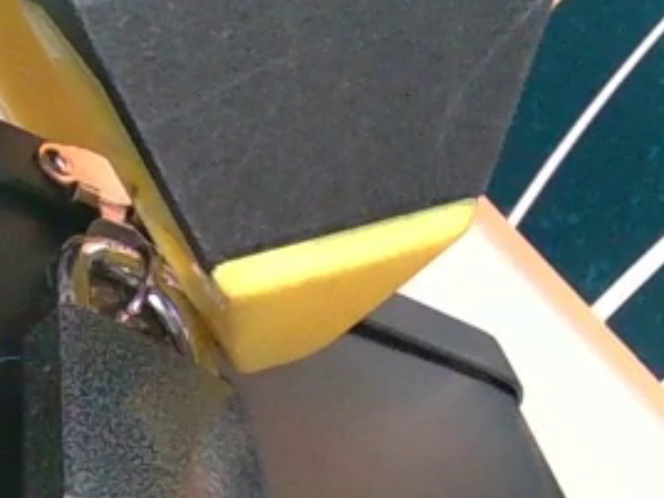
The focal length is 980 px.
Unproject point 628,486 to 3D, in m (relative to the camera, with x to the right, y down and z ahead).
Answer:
(0.173, 0.142, 0.602)

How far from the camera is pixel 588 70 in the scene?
579 millimetres

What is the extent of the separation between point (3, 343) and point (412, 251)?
52mm

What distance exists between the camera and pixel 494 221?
603 mm

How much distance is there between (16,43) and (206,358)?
0.09 meters

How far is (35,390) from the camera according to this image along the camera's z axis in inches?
4.21

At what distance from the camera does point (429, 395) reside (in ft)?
0.62

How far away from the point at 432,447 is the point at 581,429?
45.3 cm

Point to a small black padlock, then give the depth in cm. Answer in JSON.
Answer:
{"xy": [137, 452], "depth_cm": 10.3}

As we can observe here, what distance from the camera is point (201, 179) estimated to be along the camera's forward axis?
0.10 meters

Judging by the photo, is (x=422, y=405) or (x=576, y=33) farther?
(x=576, y=33)

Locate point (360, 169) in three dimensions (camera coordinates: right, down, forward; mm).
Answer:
(3, -9, 113)

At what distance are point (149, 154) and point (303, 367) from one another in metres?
0.07

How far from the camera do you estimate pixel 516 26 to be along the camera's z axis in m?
0.12

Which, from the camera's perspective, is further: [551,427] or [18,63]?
[551,427]

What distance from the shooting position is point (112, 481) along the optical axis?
0.10 metres

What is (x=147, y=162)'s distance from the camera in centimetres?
10.1

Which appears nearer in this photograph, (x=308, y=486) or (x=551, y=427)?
(x=308, y=486)
